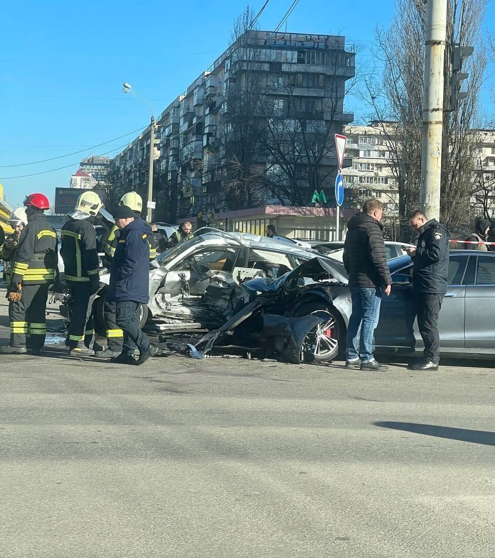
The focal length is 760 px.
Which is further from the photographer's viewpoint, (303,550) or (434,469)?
(434,469)

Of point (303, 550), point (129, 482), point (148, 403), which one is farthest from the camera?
point (148, 403)

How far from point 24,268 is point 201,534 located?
21.0ft

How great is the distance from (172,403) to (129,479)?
2.27 m

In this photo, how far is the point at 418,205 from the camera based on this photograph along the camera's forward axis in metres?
24.8

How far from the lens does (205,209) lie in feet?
252

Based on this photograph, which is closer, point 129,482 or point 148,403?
point 129,482

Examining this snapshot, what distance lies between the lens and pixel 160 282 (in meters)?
10.6

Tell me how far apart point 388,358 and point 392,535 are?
6764mm

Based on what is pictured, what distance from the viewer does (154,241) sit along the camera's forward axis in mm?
9797

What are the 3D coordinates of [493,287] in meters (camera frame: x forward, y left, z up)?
(9.22, -3.00, -0.10)

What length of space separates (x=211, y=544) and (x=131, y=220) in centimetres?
587

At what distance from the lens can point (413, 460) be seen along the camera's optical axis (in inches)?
196

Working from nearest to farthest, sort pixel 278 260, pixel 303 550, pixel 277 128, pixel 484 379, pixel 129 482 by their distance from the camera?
pixel 303 550
pixel 129 482
pixel 484 379
pixel 278 260
pixel 277 128

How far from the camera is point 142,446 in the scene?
516 cm

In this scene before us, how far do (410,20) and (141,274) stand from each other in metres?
21.4

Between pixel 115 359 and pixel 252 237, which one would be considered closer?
pixel 115 359

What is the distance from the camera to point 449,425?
6086mm

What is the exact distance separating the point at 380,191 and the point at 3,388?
34.3m

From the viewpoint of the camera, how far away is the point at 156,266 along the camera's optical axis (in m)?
10.7

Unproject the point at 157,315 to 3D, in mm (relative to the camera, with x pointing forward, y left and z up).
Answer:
(10477, 1241, -509)

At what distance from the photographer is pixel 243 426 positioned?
586cm

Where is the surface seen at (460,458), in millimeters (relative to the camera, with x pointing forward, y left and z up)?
(5078, -1431, -1202)
